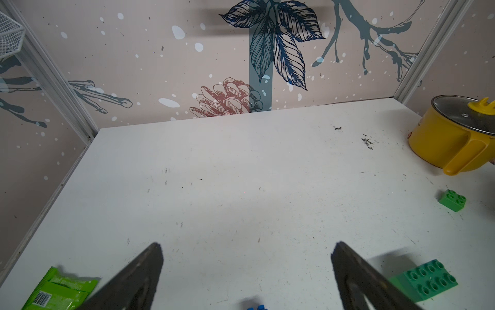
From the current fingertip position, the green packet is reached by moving 0.282 m left, 0.211 m down and 0.083 m forward.
